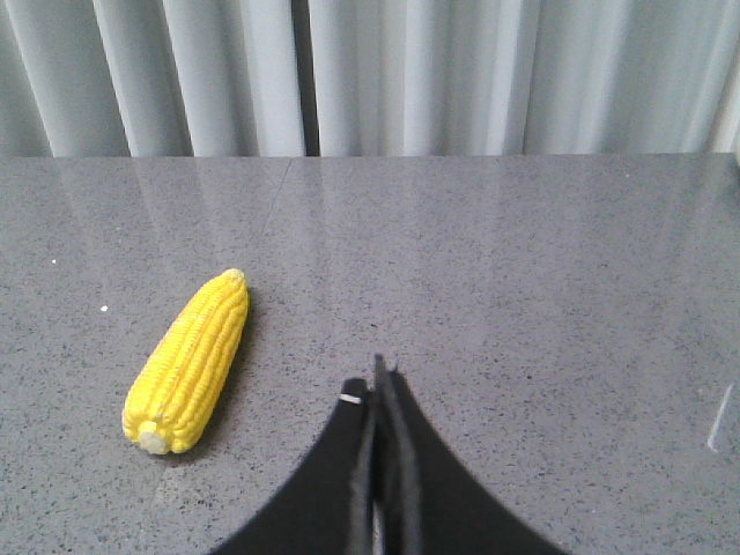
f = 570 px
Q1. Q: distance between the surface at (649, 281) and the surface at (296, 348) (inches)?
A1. They're about 12.3 in apart.

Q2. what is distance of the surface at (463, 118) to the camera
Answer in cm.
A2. 75.5 cm or so.

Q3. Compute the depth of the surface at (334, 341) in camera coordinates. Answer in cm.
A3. I'd say 44.7 cm.

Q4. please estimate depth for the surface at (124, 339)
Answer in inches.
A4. 17.8 in from the camera.

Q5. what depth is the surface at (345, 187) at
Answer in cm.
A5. Around 68.2 cm.

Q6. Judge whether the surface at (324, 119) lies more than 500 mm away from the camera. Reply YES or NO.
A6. YES

